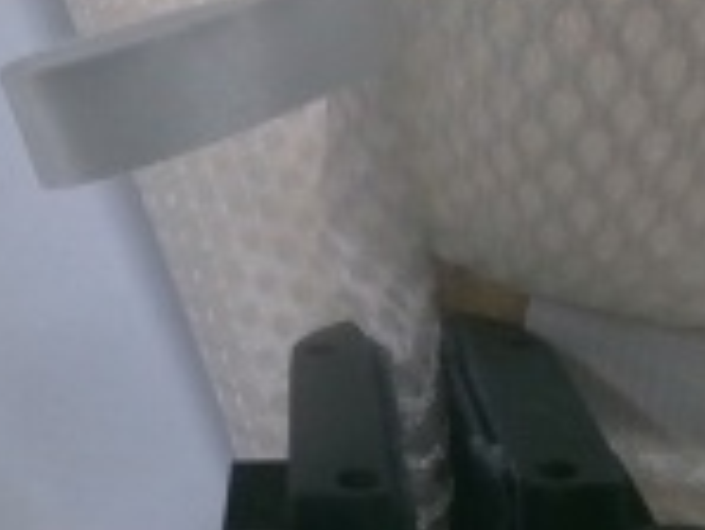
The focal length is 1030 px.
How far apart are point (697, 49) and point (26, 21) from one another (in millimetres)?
128

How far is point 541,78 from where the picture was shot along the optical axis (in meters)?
0.094

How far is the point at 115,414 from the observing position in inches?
5.26

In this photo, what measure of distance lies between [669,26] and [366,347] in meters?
0.041

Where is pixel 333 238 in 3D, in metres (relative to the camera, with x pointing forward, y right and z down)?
(0.121, -0.002, -0.003)

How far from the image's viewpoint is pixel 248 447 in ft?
0.370

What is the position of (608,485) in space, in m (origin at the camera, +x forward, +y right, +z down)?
(0.076, 0.019, 0.016)

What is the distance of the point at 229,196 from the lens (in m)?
0.132

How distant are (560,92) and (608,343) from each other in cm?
2.9

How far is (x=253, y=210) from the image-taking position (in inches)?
5.10

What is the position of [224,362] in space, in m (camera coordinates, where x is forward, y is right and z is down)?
(0.121, -0.015, 0.012)

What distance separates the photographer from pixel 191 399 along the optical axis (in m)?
0.122

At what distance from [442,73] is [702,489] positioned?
0.051 metres

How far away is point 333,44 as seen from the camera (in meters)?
0.097

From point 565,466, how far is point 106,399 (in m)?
0.075

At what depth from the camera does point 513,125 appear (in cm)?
9.7

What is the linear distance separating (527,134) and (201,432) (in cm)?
5.4

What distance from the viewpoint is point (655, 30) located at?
0.090m
